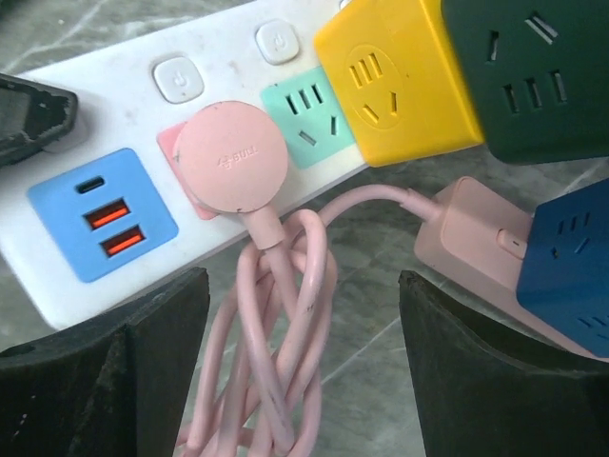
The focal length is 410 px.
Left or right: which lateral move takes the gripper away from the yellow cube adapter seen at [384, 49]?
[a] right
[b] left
[b] left
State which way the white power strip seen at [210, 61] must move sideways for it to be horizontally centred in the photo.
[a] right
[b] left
[a] right
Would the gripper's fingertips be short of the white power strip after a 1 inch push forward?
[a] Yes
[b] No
[a] Yes
